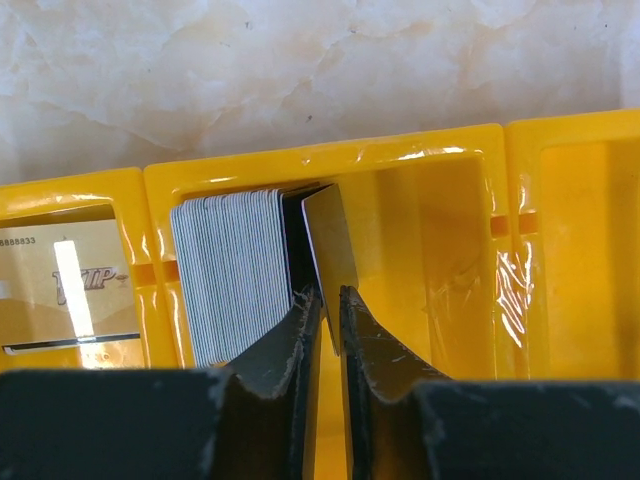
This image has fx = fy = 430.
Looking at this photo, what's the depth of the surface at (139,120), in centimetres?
20.9 cm.

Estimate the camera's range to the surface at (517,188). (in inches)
Its depth is about 5.7 in.

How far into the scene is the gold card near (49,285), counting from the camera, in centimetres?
The gold card near (49,285) sits about 19.9 cm away.

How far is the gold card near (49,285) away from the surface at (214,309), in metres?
My estimate is 0.110 m.

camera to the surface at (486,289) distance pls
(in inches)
Close to 6.1 in.

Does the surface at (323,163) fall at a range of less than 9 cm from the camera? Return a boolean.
false

